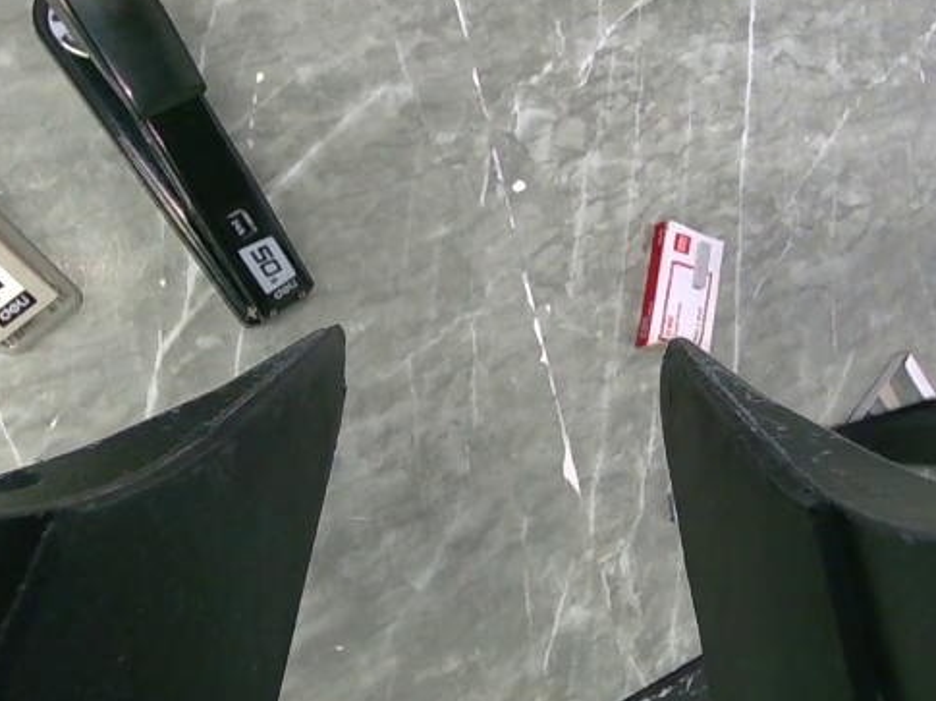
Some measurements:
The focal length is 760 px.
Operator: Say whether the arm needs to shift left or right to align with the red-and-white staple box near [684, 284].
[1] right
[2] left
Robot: 1
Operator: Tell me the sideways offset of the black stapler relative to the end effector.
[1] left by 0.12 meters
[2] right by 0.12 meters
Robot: 1
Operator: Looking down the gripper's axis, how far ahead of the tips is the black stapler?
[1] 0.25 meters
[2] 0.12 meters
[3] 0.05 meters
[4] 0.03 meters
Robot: 2
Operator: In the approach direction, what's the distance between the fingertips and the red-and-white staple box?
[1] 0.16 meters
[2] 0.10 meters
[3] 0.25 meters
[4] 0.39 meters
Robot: 1
